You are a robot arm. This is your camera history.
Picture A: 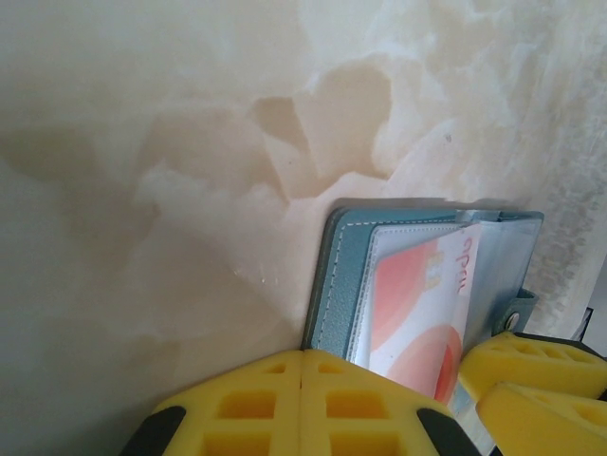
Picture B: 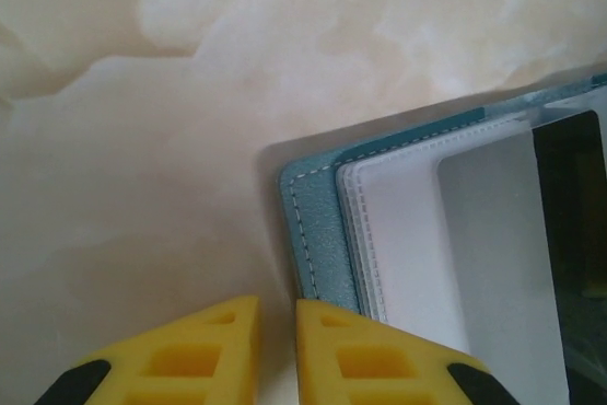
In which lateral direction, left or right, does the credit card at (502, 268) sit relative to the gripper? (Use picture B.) Right
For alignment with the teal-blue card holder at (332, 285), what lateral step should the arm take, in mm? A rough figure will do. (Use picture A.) 7 millimeters right
